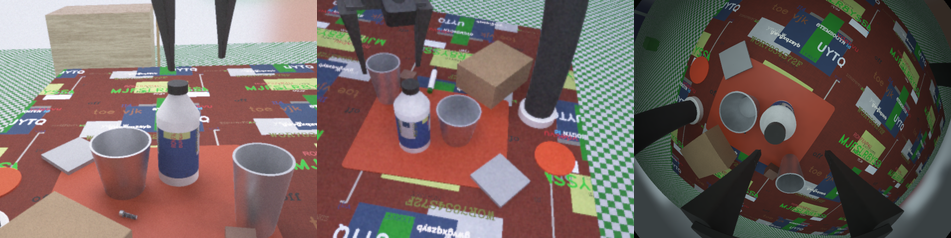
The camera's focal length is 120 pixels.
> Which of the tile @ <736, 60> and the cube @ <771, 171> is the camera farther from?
cube
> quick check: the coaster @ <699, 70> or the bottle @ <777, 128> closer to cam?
bottle
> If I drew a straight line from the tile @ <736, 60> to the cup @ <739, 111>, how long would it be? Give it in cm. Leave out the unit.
14.1
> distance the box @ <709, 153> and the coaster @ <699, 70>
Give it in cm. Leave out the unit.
25.4
